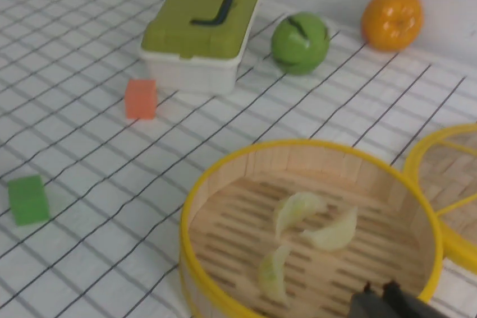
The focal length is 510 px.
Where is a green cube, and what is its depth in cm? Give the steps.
Pixel: (27, 195)
Endpoints: (23, 177), (33, 223)
Apparent size = sqrt((33 - 23)^2 + (223 - 177)^2) = 47 px
Actual size: about 4.9 cm
Distance from the camera = focal length * actual size / apparent size = 510 * 4.9 / 47 = 53.2 cm
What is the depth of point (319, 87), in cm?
67.9
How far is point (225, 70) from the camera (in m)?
0.637
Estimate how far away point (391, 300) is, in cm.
10.2
